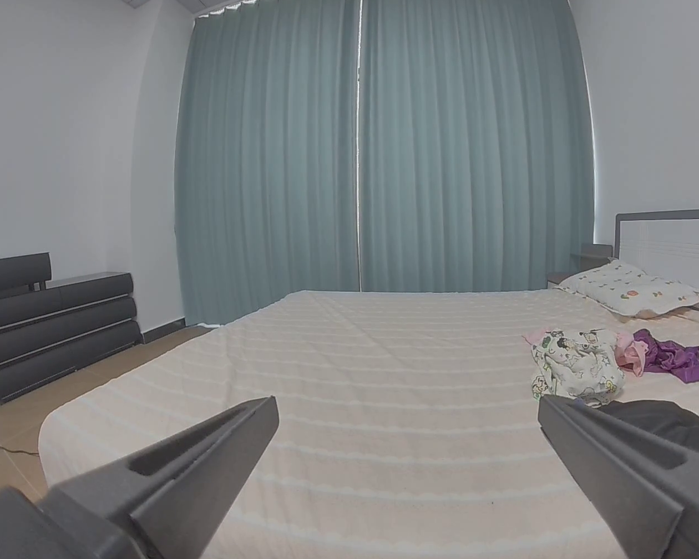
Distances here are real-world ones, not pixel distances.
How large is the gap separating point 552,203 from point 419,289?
1121 mm

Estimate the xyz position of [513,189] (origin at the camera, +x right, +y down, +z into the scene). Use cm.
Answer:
(108.7, -60.1, 166.9)

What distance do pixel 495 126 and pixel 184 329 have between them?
114.84 inches

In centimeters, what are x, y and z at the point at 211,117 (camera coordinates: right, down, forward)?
(-119.2, -130.1, 211.1)

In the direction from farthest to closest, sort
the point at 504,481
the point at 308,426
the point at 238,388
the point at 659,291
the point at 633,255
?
the point at 633,255, the point at 659,291, the point at 238,388, the point at 308,426, the point at 504,481

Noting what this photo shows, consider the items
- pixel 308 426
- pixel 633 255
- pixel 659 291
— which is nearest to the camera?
pixel 308 426

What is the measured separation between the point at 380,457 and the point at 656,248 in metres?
1.61

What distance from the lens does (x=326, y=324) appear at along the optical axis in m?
1.11

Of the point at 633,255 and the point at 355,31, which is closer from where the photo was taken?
the point at 633,255

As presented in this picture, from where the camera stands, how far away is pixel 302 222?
6.763 feet

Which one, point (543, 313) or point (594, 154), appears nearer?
point (543, 313)

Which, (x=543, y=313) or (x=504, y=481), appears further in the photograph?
(x=543, y=313)

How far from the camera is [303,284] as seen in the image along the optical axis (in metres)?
2.13

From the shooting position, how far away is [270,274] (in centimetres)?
218.9

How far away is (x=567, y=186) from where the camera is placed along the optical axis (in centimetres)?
156.9

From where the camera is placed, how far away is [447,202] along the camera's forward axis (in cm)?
179.7

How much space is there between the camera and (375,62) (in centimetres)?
173.8

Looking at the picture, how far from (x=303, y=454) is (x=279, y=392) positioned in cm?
21.5

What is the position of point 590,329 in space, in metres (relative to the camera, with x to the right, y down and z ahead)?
(0.828, 0.190, 0.784)

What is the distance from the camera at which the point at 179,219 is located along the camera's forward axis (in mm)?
2317

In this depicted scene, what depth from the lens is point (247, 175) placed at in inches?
82.90

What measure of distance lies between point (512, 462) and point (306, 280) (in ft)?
6.13

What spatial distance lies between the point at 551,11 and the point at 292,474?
9.779 ft
